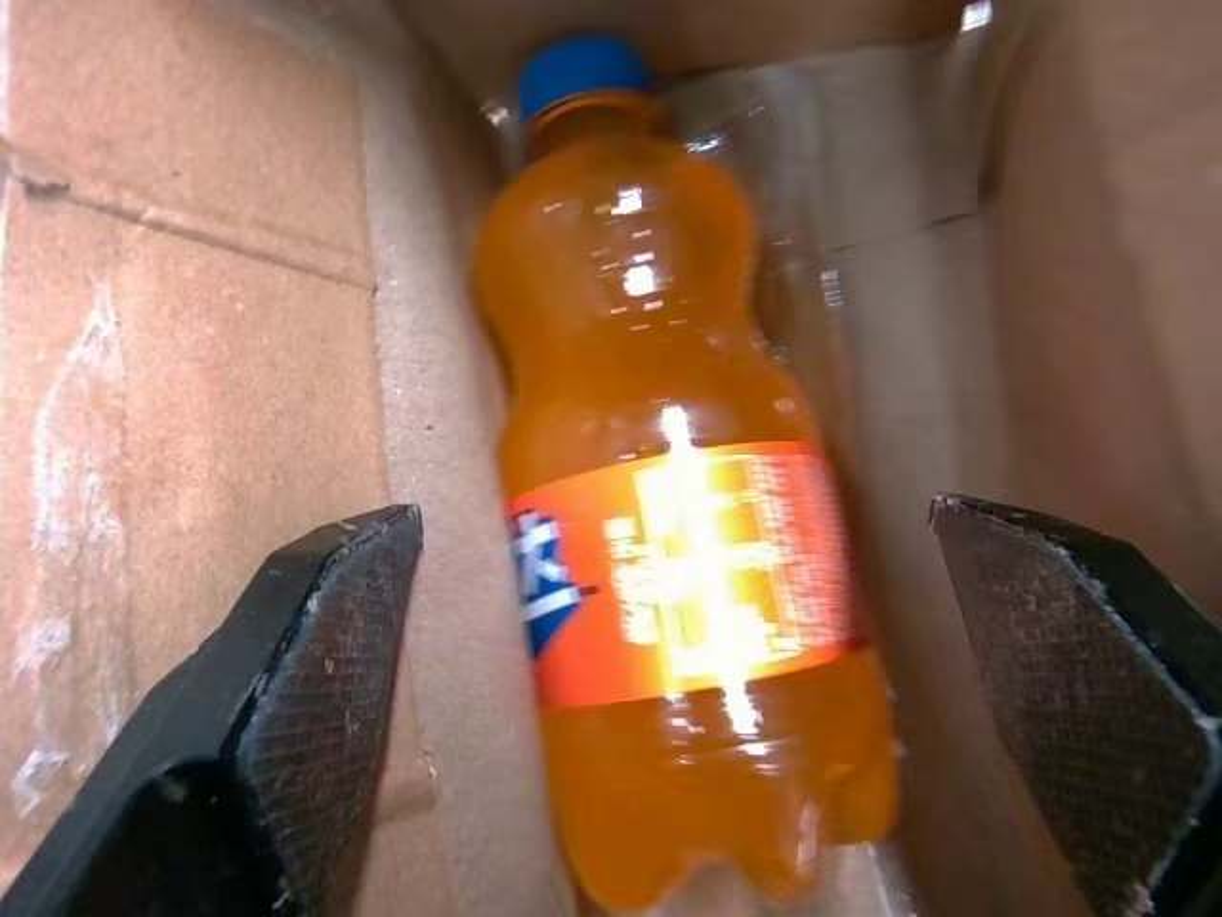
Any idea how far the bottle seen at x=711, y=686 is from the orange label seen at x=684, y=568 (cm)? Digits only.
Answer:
1.7
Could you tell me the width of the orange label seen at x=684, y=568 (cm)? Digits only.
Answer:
3.4
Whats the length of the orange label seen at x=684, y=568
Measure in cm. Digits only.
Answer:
5.3
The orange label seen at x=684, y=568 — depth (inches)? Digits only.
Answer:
4.3
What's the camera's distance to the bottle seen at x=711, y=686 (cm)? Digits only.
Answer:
10.7
